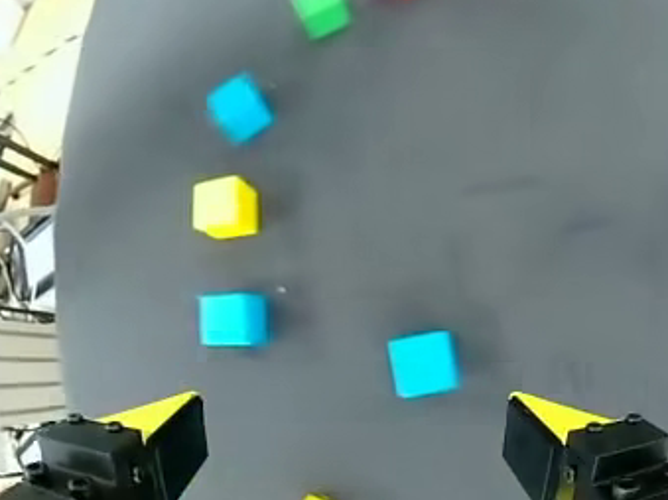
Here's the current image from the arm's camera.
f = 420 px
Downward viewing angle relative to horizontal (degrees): 72
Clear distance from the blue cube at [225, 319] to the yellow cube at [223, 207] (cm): 3.9
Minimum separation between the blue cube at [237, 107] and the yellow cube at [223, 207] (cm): 3.6
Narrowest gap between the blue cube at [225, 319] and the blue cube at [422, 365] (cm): 7.9
